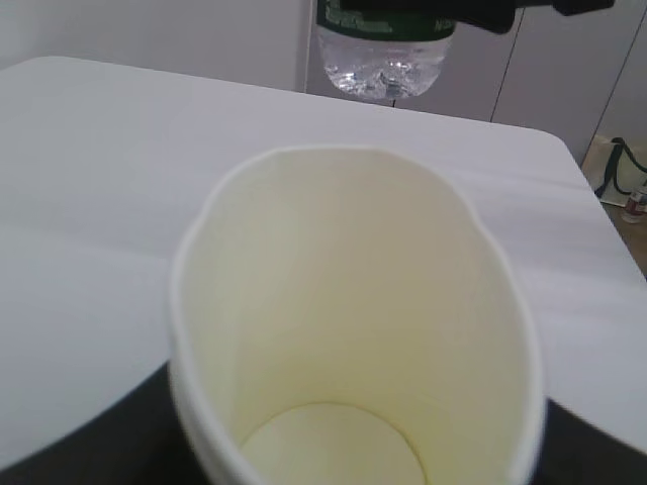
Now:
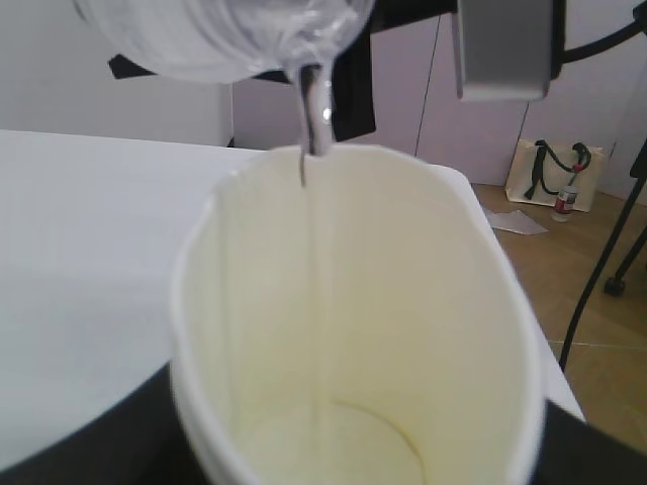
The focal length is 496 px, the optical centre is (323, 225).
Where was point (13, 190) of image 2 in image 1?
[167, 117]
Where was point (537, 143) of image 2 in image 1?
[613, 141]
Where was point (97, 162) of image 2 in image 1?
[230, 102]
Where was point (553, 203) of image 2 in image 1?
[624, 203]
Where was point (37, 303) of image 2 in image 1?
[207, 201]
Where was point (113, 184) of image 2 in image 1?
[247, 120]
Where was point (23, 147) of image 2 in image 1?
[166, 85]
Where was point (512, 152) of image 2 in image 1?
[585, 147]
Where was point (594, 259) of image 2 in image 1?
out of view
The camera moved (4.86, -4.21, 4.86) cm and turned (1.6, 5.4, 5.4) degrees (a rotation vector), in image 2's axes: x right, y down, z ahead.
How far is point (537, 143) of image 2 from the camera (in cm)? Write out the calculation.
In image 1: (613, 141)
Lens distortion: small
Corrected for the turn = (613, 141) rotated by (-1.6, -5.4, -5.4) degrees = (544, 135)
Shift in y = 135 - 143 = -8 px, too small to triangulate
Estimated depth ≈ 201.9 cm
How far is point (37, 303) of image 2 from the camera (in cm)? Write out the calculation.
In image 1: (207, 201)
Lens distortion: small
Corrected for the turn = (207, 201) rotated by (-1.6, -5.4, -5.4) degrees = (155, 228)
Shift in x = 155 - 37 = 118 px
Pixels from centre = 155 - 323 = -168 px
Depth = (focal length * move right - pixels from centre * move ahead) / shift = (496 * 4.86 - (-168) * 4.86) / 118 = (2410.56 - (-816.48)) / 118 = 3227.04 / 118 = 27.3 cm
